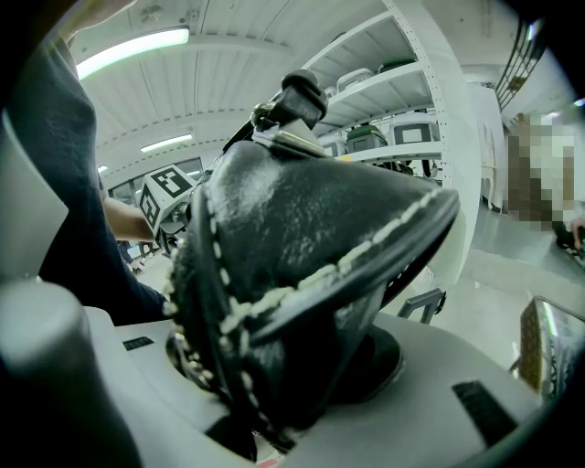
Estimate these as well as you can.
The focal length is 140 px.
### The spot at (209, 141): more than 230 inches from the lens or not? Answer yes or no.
no

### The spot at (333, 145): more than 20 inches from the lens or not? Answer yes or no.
yes

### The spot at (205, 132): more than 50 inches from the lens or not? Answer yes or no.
yes

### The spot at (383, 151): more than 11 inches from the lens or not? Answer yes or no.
yes

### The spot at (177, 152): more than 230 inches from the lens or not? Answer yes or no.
no

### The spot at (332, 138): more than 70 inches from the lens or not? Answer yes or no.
no

